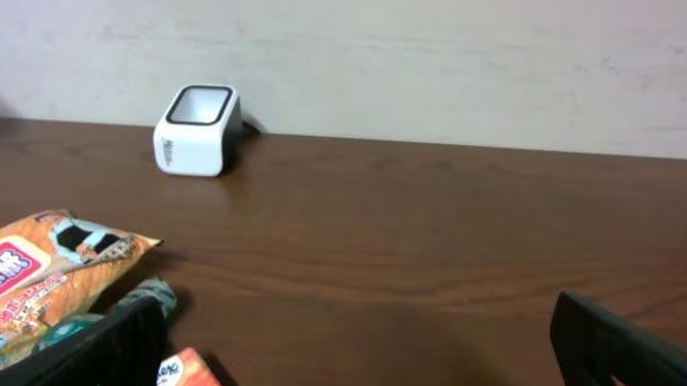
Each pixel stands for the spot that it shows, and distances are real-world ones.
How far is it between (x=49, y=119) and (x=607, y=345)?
795 mm

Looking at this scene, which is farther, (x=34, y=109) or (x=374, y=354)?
(x=34, y=109)

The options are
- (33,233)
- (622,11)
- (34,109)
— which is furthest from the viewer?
(34,109)

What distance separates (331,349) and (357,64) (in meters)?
0.399

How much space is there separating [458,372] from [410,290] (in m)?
0.079

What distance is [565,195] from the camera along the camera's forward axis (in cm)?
46.7

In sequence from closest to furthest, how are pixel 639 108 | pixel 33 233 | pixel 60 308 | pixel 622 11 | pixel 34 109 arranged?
pixel 60 308
pixel 33 233
pixel 622 11
pixel 639 108
pixel 34 109

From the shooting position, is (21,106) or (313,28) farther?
(21,106)

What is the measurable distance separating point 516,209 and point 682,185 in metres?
0.259

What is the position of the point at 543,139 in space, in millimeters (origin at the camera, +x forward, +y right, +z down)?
(570, 301, -80)

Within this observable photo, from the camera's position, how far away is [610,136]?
1.828 feet

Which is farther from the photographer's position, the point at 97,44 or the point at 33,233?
the point at 97,44

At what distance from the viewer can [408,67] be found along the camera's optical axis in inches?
21.14

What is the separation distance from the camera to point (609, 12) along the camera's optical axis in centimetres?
47.7

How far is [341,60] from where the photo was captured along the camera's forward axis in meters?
0.542

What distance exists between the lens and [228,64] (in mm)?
561

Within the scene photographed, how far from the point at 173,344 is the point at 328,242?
0.527ft

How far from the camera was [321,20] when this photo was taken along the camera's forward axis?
51.8 centimetres

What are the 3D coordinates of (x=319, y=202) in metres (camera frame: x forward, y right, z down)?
(0.442, -0.027, 0.011)

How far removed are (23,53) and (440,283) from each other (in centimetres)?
68.9

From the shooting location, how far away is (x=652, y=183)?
0.500m

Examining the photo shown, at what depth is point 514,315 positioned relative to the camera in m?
0.304

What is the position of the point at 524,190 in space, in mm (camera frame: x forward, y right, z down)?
(474, 226, -3)
